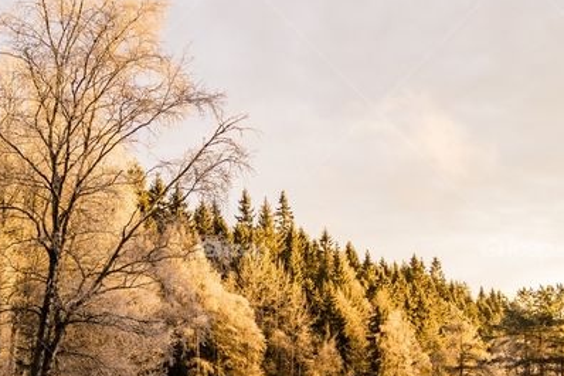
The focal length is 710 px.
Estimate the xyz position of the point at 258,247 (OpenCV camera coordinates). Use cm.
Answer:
(-209, 518, 6006)

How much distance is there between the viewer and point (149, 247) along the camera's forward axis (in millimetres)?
19084

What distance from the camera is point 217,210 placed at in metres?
17.8

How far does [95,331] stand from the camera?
90.7ft

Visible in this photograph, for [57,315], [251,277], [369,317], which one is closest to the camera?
[57,315]

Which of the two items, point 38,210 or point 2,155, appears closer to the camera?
point 2,155

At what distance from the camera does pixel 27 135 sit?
18.9 meters

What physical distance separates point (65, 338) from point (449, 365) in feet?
143

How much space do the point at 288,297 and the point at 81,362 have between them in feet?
121

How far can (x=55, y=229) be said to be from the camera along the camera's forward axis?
17.8 meters

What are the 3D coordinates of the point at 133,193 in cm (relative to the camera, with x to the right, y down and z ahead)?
(-547, 24, 2566)

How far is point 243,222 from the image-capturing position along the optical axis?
71.8 m

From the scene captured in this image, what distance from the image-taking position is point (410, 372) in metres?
63.3

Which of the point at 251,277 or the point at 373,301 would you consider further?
the point at 373,301

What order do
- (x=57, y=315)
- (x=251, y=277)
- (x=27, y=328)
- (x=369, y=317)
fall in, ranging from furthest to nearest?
(x=369, y=317) → (x=251, y=277) → (x=27, y=328) → (x=57, y=315)

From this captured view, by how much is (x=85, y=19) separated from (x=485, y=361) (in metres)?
48.0

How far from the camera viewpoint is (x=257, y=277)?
56.6m

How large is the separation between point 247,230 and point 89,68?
51.1 metres

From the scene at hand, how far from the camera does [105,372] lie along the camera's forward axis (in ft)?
60.9

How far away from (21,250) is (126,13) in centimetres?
902

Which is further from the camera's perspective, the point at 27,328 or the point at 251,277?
the point at 251,277

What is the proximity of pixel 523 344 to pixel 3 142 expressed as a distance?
44171 millimetres

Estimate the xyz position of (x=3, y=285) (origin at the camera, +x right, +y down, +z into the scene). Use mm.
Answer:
(-10155, 3543, 24568)
